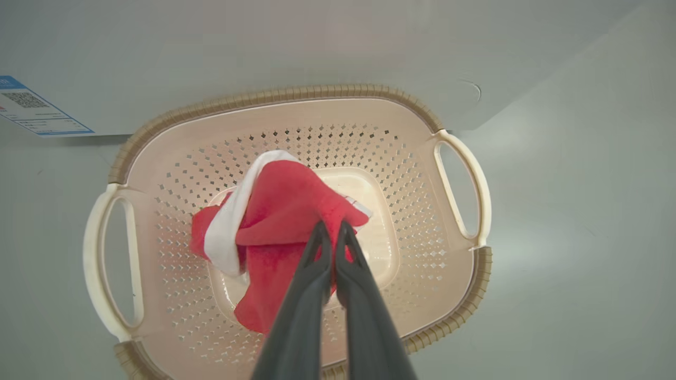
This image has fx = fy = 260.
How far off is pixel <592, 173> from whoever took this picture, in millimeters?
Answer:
461 mm
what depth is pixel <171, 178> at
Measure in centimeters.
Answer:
24.1 cm
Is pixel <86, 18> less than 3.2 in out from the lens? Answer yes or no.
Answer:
no
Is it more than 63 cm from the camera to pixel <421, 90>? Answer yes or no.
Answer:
no
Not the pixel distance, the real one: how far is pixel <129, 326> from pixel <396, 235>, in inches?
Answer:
9.7 in
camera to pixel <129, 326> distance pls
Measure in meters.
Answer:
0.172 m
